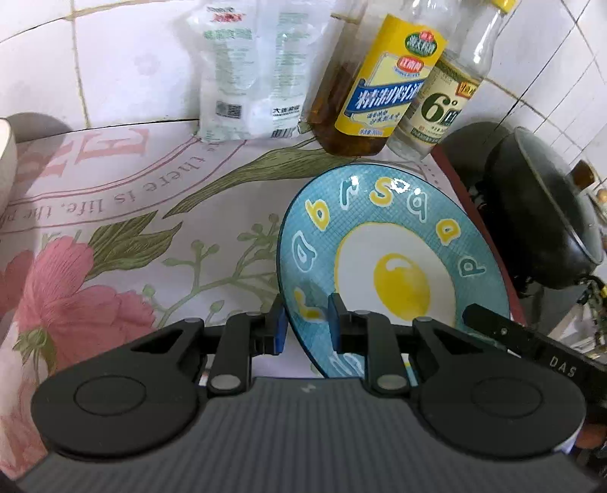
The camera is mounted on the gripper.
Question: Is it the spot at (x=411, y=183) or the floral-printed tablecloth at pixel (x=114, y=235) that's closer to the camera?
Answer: The floral-printed tablecloth at pixel (x=114, y=235).

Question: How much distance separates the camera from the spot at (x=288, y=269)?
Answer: 0.153 m.

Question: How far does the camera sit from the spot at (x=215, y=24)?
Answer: 0.161 m.

